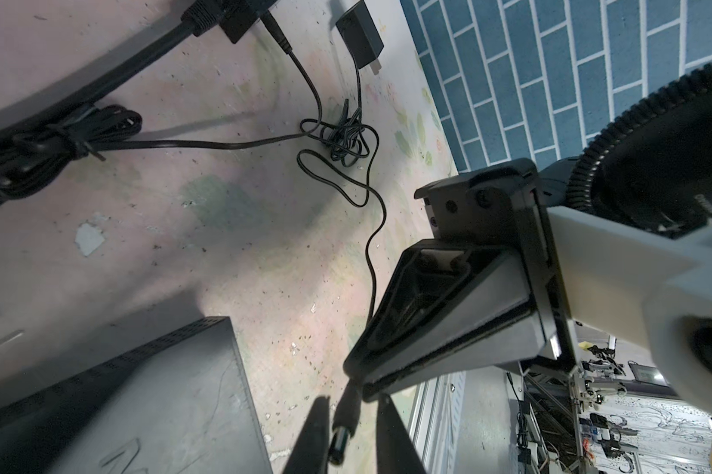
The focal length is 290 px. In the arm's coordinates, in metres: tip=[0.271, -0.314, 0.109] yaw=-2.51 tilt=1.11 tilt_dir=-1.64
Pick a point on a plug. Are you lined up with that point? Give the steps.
Plug: at (345, 423)
Spot straight below the gripper: (222, 382)
Offset right in the picture: about 0.008 m
Offset up in the picture: about -0.007 m
Picture right, in the arm's axes = (cos(yaw), sin(yaw)) = (cos(-2.51), sin(-2.51)) = (-0.807, -0.590)
Picture up, in the arm's axes = (-sin(yaw), cos(yaw)) = (0.590, -0.807)
Move = offset right * picture right + offset up * picture up = 0.008 * (-0.807, -0.590) + (-0.007) * (0.590, -0.807) = (-0.011, 0.001) m
Target = tip + move = (0.271, -0.314) + (-0.011, 0.001) = (0.260, -0.313) m
Distance to move = sqrt((-0.011)^2 + 0.001^2) = 0.011 m
Lined up (within 0.02 m)? 0.011 < 0.02, so yes
